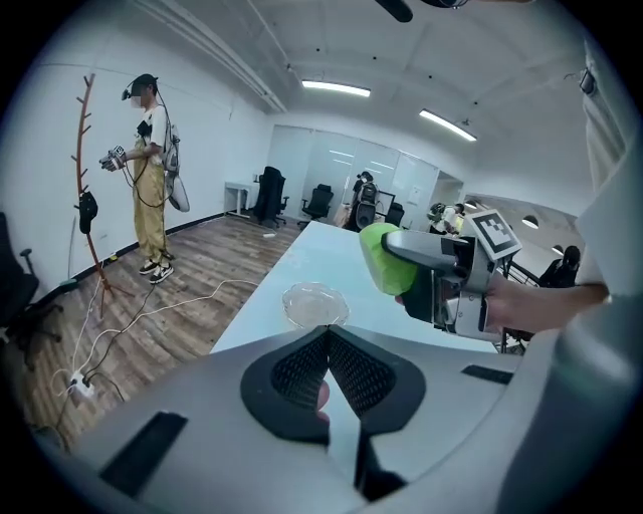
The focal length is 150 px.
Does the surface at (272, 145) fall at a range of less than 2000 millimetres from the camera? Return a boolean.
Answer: False
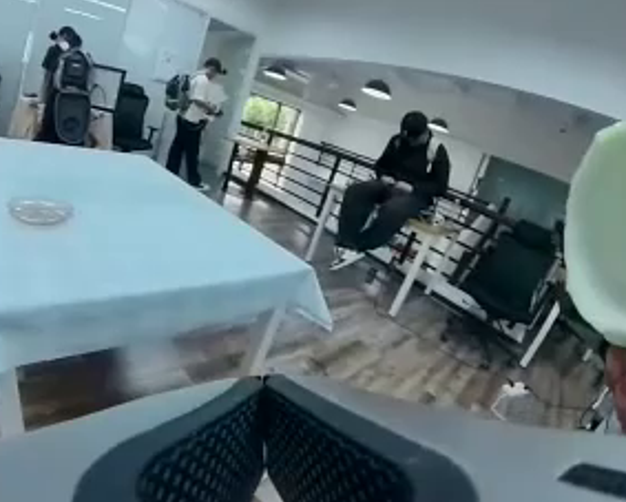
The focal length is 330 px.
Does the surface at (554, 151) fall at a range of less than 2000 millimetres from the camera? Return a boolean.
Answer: False
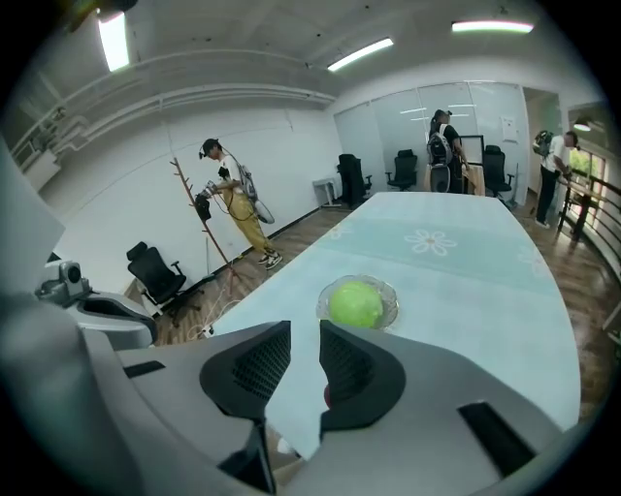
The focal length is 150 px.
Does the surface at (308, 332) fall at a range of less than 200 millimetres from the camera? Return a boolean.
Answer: False
